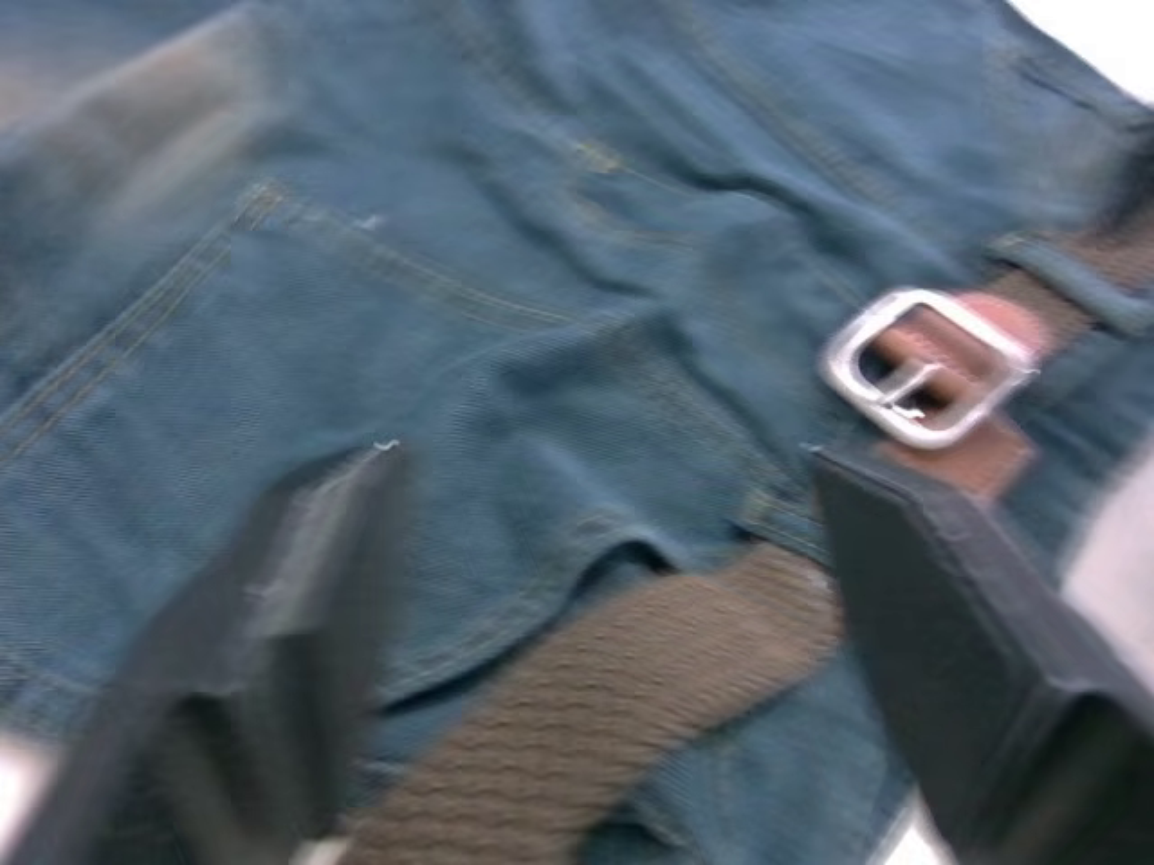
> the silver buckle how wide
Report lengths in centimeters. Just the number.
5.1
